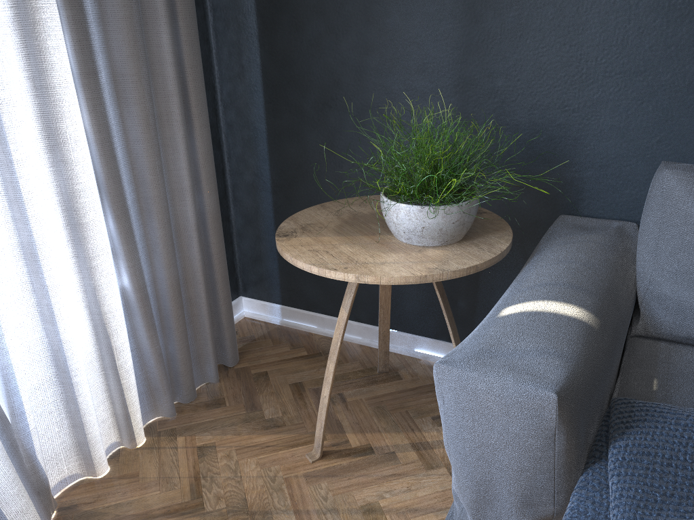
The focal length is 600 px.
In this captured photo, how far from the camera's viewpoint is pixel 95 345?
1569 mm

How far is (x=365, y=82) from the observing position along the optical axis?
182 centimetres

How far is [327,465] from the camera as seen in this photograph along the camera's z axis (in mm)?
1616

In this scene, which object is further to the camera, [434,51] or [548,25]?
[434,51]

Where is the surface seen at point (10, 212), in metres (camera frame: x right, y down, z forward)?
(-0.73, -0.12, 1.30)

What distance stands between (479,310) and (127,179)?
3.69 ft

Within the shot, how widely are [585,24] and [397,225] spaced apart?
2.30ft

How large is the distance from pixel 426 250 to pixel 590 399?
501 mm

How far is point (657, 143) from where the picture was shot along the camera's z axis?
4.97ft

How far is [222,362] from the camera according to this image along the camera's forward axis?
6.83 ft

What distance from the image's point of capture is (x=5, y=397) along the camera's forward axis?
1.33m

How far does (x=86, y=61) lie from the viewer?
136 centimetres

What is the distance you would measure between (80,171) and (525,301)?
1.03 meters

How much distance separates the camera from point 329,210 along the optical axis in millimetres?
1677

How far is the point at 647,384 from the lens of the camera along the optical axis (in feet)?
3.94

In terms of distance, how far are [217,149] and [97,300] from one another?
2.70ft

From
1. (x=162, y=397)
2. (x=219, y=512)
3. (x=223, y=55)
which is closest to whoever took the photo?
(x=219, y=512)

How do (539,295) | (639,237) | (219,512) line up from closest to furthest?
(539,295), (639,237), (219,512)

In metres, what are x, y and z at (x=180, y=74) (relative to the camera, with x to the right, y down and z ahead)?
(-0.47, -0.55, 1.68)

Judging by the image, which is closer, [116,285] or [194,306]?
[116,285]

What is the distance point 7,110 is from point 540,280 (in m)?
1.14

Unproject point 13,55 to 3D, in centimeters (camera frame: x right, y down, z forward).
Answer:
(-70, -45, 126)

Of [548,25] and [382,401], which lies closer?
[548,25]
